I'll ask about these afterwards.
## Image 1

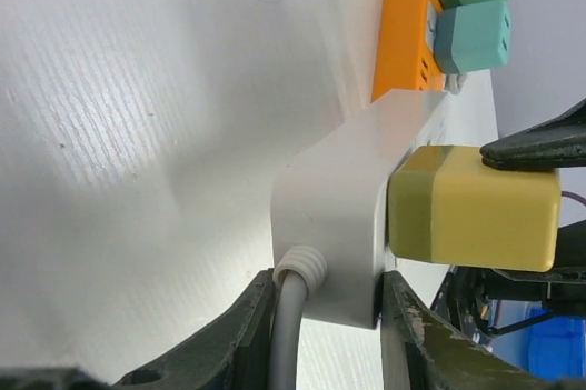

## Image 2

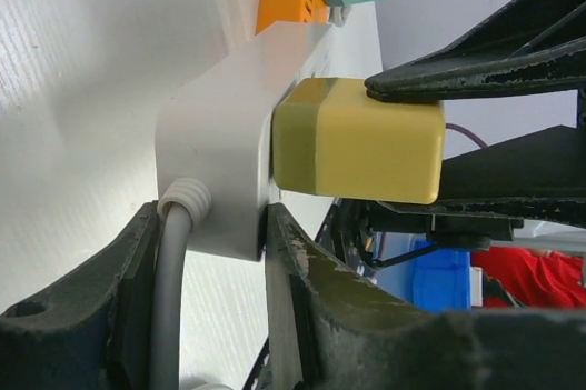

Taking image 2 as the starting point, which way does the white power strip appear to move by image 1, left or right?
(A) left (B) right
B
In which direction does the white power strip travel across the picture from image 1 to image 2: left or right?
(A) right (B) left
B
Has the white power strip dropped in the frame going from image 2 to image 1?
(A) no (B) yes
B
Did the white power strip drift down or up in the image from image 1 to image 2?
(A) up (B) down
A
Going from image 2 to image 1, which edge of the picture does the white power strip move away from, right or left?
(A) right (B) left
B
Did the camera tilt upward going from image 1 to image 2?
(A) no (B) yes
A
